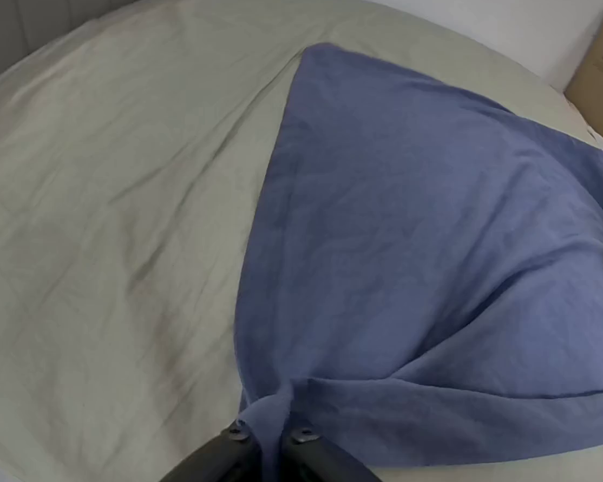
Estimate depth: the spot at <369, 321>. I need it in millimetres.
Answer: 159 millimetres
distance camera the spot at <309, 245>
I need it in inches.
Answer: 7.0 inches
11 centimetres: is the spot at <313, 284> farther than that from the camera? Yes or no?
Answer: Yes
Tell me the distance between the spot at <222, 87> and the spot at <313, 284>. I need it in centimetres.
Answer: 22.3 centimetres
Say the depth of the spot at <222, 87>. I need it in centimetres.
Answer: 27.5 centimetres
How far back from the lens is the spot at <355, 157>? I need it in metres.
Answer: 0.236 metres
